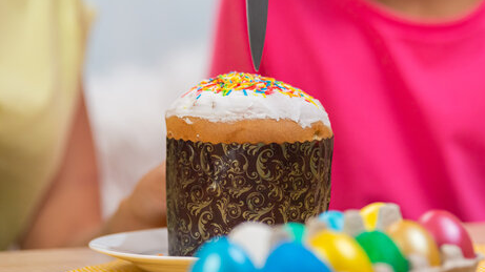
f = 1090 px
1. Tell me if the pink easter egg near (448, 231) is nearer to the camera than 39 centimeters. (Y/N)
N.
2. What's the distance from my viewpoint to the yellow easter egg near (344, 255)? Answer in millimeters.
Its depth is about 640 millimeters.
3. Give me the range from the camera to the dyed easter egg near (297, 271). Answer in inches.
I'd estimate 24.1 inches.
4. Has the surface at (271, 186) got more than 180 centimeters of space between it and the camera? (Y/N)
N.
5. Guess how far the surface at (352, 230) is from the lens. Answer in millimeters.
701 millimeters.
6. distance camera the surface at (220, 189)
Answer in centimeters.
Estimated at 87.8 centimeters.
